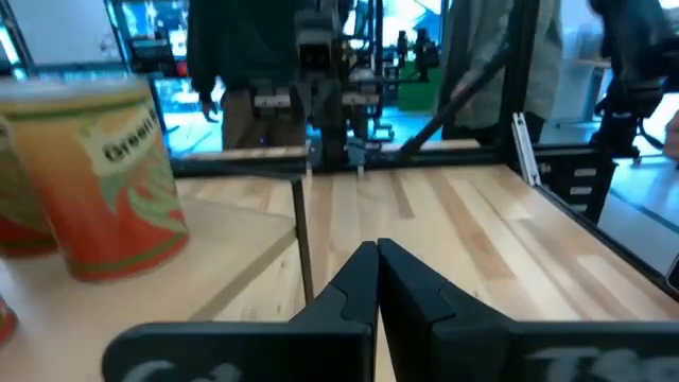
* **forward TCP travel left to the can at x=86, y=136:** 5.9 cm.
* **L/R of the can at x=86, y=136 w.r.t. gripper:** Left.
* **gripper-frame vertical shift to the can at x=86, y=136:** 2.7 cm up.
